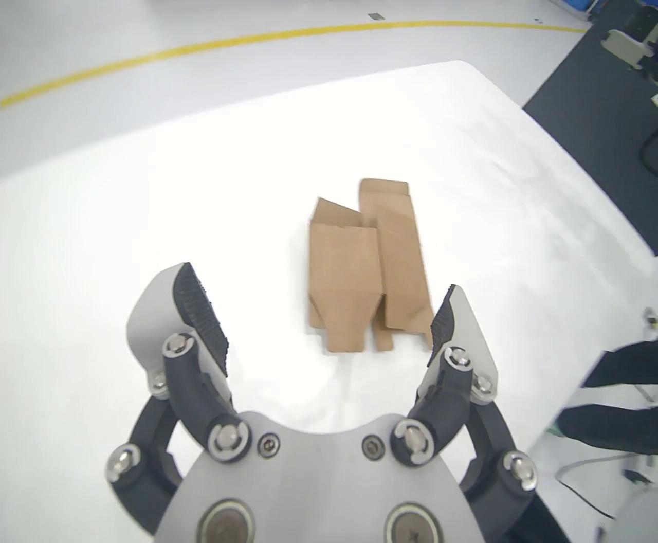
Operator: Does point column 394, row 211 appear closer to the camera than point column 115, row 406 in this picture?
Robot: No.
Operator: Who's closer to the camera, point column 342, row 356 or point column 456, row 176?
Robot: point column 342, row 356
Operator: So how far away from us is point column 502, row 347 in this picture in centimetres?
Robot: 28.9
Operator: Quick one: depth of point column 469, row 196 in centimetres?
Robot: 37.4
Operator: What's the 3D distance point column 117, row 173 to point column 456, row 176 in centimetres?
Robot: 49.2
